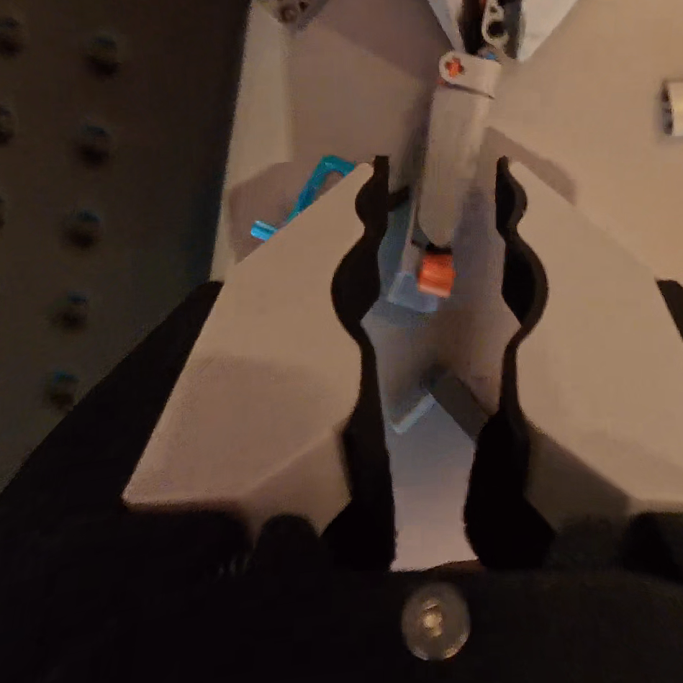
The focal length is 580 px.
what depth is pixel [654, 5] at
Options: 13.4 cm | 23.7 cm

13.4 cm

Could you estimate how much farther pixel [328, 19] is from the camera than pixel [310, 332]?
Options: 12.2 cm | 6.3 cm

6.3 cm

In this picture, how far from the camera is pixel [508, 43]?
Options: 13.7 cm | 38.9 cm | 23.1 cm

13.7 cm

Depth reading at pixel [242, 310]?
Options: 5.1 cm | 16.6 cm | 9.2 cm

9.2 cm

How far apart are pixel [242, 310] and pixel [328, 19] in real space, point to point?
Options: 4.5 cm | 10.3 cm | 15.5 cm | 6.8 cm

10.3 cm

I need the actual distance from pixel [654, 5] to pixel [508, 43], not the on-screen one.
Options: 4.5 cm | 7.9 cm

4.5 cm

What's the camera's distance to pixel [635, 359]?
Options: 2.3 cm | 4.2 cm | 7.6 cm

7.6 cm

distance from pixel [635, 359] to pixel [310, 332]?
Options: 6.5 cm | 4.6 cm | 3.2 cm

4.6 cm

